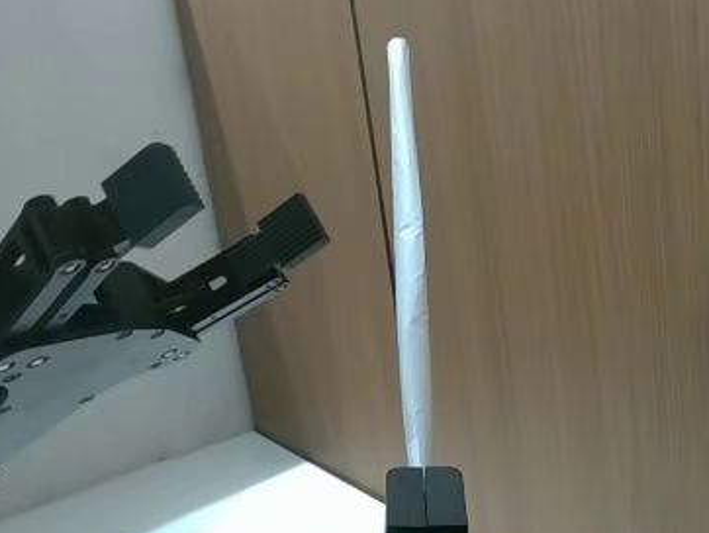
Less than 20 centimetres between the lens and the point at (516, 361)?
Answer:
No.
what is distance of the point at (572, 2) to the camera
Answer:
43.3 centimetres or so.
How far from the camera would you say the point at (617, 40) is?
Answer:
Close to 41.3 centimetres.
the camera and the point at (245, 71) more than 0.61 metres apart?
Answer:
Yes.
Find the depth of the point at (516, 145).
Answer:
Approximately 49.5 centimetres.
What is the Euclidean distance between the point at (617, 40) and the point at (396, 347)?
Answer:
I'd say 33.9 centimetres.
